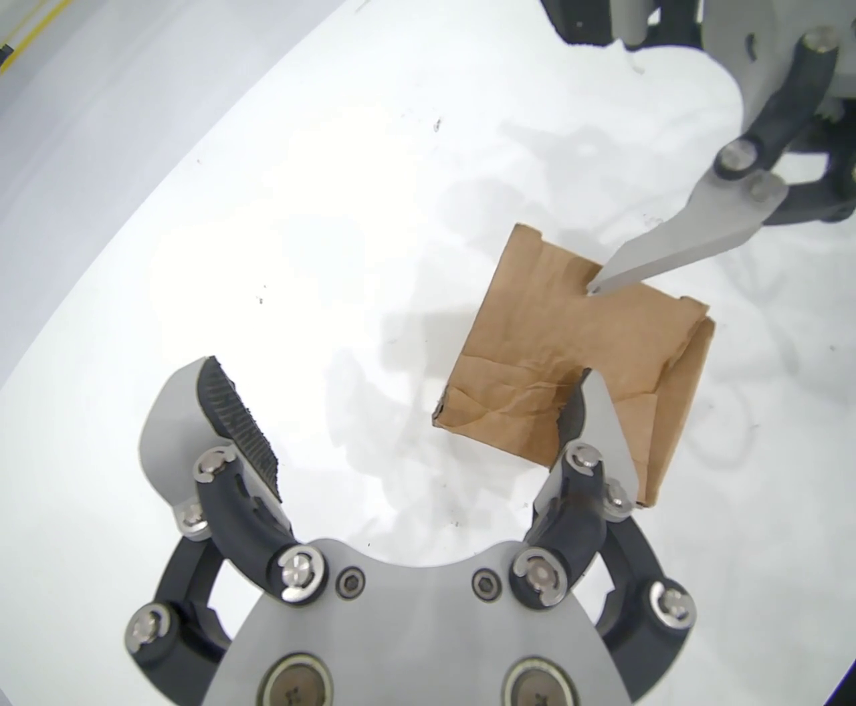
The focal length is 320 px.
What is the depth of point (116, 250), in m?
0.228
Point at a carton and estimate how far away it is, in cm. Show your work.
Location: (562, 335)
Opposite edges: (473, 323), (690, 407)
Size in the image = sqrt((690 - 473)^2 + (407 - 323)^2) = 233 px
Physical size ≈ 8.7 cm
Distance = focal length * physical size / size in the image = 320 * 8.7 / 233 = 11.9 cm
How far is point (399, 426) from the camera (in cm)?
19.8
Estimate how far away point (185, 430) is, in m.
0.073
